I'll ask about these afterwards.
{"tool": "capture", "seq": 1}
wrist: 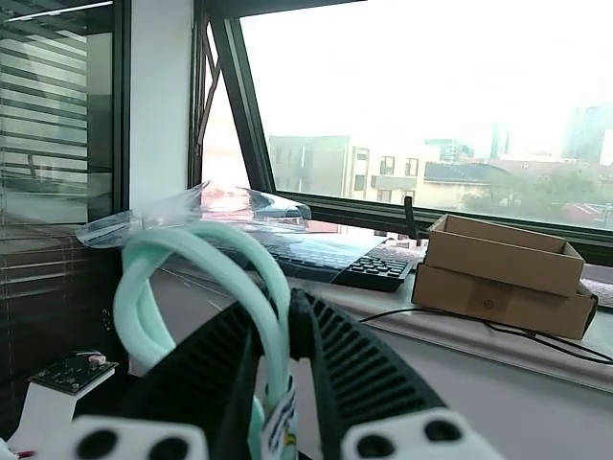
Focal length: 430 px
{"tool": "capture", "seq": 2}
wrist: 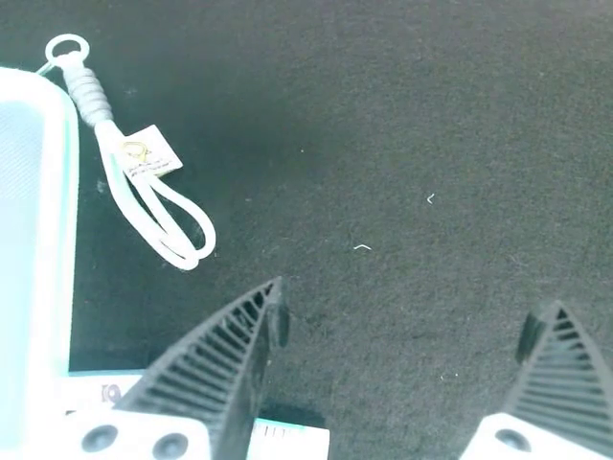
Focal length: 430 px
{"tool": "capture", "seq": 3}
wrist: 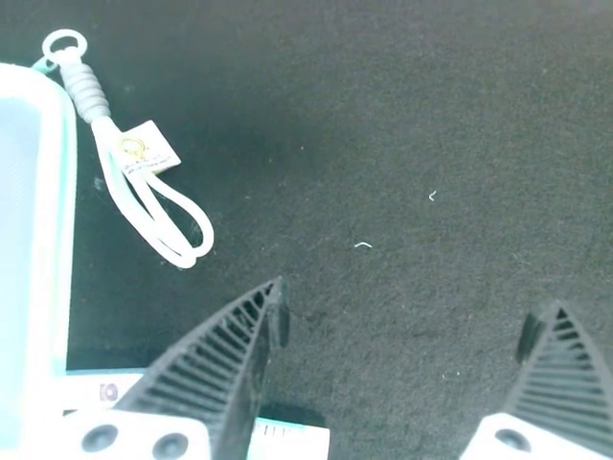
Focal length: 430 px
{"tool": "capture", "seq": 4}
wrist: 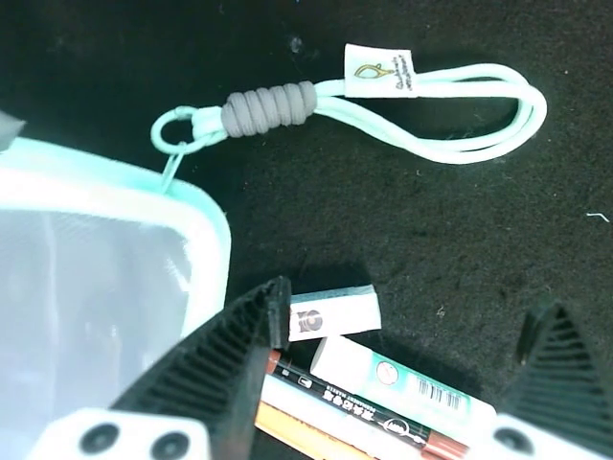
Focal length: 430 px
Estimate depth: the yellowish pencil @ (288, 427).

19.6 cm.

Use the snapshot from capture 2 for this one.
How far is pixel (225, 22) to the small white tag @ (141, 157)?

9.5 cm.

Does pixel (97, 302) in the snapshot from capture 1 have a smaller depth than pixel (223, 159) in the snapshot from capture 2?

Nope.

